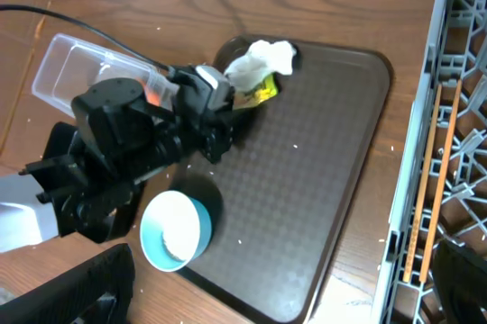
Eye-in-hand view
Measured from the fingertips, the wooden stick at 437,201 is 29.3 cm away.
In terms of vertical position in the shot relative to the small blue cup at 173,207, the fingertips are further down.
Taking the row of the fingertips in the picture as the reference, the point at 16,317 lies below it.
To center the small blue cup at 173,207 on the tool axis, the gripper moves 18.4 cm to the left and 19.5 cm down.
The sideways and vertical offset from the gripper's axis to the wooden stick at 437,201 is 17.1 cm to the right and 10.8 cm down.
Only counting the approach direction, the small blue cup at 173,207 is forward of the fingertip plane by 32.6 cm.
